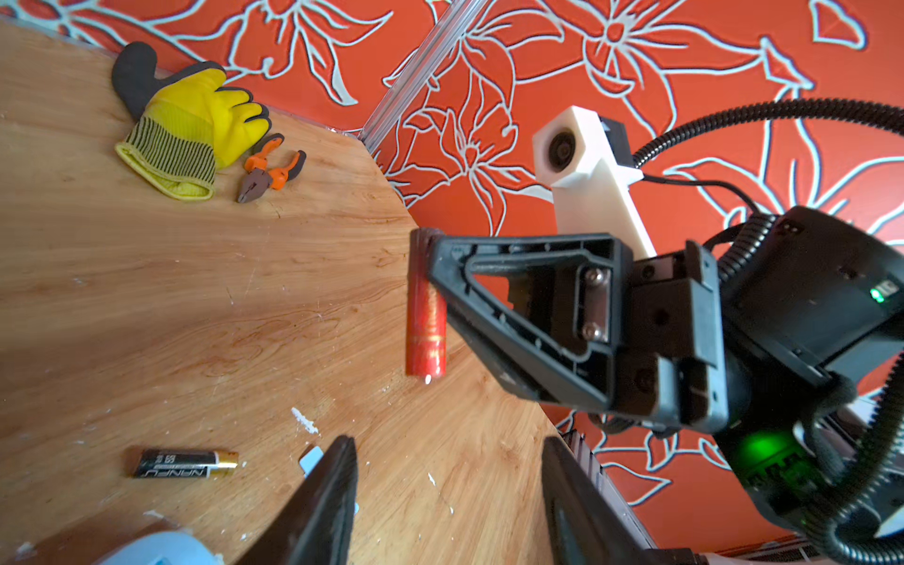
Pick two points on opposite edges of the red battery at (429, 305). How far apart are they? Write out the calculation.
Actual size ~ 1.4 cm
Edges: (408, 305), (446, 306)
Size in pixels = sqrt((446 - 408)**2 + (306 - 305)**2) = 38 px
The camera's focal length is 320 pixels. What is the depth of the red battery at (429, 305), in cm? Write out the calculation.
Depth = focal length * actual size / size in pixels = 320 * 1.4 / 38 = 11.8 cm
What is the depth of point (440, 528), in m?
0.297
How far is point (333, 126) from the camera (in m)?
0.659
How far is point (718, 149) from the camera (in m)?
0.488
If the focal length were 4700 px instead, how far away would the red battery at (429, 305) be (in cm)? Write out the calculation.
Depth = focal length * actual size / size in pixels = 4700 * 1.4 / 38 = 173.2 cm
